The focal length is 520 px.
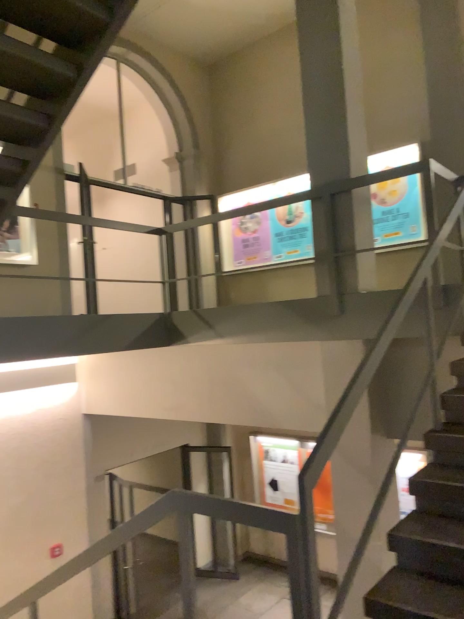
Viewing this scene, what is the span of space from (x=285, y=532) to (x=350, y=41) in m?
3.82

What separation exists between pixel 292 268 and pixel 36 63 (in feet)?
8.06

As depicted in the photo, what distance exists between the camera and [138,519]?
226cm

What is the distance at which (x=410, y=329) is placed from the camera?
149 inches

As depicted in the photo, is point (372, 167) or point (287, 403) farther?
point (287, 403)

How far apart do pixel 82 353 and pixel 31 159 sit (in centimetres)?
209

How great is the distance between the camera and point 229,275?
4.63 m

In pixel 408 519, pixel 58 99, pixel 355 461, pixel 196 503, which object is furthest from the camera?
pixel 355 461

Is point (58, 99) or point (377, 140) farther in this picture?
point (377, 140)

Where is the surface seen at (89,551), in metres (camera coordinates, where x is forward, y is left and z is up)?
(2.38, 0.65, -1.15)

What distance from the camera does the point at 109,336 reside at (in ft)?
15.6

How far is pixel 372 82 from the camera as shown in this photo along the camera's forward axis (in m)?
4.27

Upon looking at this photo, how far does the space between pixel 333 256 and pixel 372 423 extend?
138cm

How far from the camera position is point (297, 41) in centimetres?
425

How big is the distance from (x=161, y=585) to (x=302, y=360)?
8.61ft

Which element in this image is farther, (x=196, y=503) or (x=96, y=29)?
(x=96, y=29)

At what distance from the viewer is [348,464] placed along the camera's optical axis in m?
3.96

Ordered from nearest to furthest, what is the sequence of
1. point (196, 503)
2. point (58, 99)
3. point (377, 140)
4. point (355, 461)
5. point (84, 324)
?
point (196, 503), point (58, 99), point (355, 461), point (377, 140), point (84, 324)

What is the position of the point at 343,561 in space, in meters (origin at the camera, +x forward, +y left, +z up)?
(3.97, -0.86, -1.99)

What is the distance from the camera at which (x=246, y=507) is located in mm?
2025

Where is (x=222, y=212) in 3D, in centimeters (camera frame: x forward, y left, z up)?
(472, 8, 82)

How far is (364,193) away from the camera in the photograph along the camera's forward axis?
4.09 meters

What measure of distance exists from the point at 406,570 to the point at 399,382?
196 centimetres
